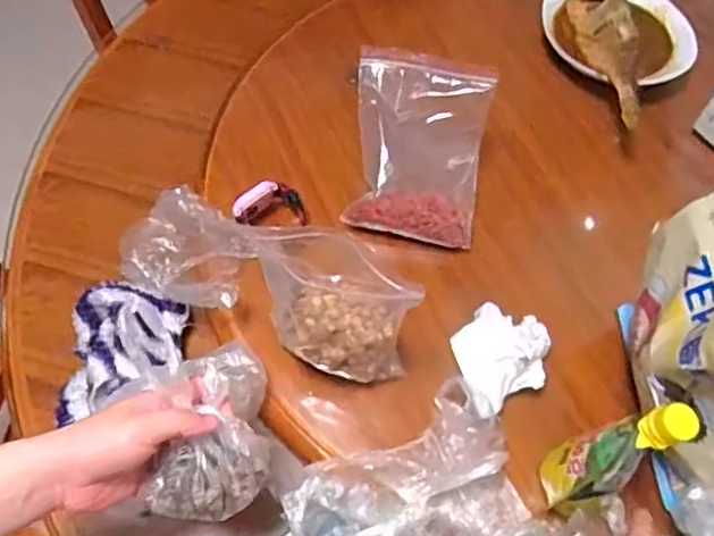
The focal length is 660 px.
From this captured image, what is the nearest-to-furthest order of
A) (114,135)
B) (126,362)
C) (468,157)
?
(126,362) < (468,157) < (114,135)

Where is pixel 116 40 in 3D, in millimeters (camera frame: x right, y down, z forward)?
(-331, -313, 907)

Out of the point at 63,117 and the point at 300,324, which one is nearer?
the point at 300,324

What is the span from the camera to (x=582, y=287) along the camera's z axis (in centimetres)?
71.1

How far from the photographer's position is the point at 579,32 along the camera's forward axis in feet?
2.700

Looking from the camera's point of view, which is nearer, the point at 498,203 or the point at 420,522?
the point at 420,522

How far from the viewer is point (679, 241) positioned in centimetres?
49.1

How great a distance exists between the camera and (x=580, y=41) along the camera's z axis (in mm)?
816

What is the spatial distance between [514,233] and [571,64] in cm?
24.0

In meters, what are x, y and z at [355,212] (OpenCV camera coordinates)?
(-0.001, -0.056, 0.669)

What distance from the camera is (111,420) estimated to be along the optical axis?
0.414 meters

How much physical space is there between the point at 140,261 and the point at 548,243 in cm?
43.3

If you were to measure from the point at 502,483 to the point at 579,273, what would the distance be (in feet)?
0.883

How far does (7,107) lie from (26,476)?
0.999 m

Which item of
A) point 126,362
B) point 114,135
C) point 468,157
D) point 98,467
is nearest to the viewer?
point 98,467

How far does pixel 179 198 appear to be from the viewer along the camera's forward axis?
0.654 m

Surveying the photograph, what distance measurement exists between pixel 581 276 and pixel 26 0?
3.156 feet

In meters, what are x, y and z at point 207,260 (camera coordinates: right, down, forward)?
(-0.142, -0.007, 0.625)

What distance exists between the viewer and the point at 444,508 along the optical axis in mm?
538

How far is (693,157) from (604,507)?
0.447 metres

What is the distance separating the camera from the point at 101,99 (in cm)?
85.1

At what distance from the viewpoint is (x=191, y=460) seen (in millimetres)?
447

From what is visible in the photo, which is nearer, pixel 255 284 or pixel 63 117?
pixel 255 284
